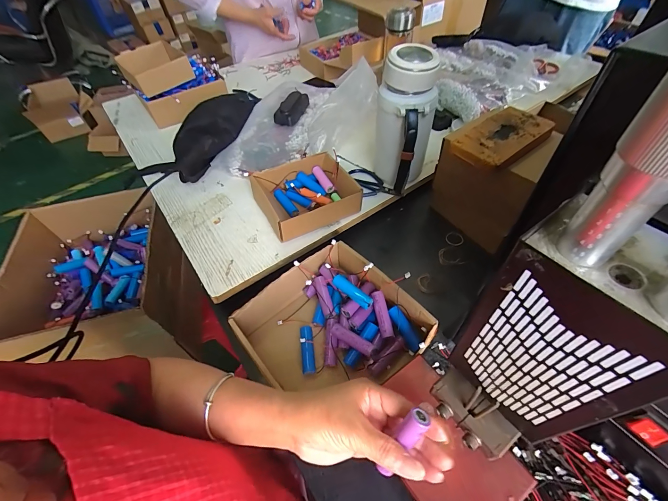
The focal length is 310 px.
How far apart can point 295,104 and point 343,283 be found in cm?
46.5

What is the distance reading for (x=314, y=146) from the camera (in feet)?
1.919

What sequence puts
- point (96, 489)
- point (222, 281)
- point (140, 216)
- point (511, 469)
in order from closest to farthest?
point (96, 489) < point (511, 469) < point (222, 281) < point (140, 216)

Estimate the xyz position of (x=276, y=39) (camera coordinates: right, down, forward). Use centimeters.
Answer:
(-19.9, -72.5, 105.6)

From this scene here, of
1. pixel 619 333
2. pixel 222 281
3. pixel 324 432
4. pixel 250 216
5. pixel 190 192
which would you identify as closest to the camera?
pixel 619 333

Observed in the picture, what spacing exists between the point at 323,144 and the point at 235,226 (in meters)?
0.235

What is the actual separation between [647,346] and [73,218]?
98.2cm

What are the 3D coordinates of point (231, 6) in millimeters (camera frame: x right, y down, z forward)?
(-306, -727, 917)

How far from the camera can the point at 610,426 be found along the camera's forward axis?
1.019 feet

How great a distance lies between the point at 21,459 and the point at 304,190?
0.494 metres

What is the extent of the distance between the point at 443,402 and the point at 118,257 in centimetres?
74.2

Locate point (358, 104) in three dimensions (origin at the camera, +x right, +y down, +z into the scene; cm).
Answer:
(4.5, -27.3, 57.3)

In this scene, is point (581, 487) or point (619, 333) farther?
point (581, 487)

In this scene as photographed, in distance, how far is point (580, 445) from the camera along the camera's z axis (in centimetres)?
30.8

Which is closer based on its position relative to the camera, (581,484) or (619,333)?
(619,333)

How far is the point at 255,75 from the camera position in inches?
40.86

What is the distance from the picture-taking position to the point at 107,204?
2.449 feet

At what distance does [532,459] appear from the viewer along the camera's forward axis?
320 millimetres

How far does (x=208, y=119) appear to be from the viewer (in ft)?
2.102

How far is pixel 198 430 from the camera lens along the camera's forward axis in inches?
11.57

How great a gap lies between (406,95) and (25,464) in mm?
556

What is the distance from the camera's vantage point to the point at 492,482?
277 mm

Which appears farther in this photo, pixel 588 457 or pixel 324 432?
pixel 588 457
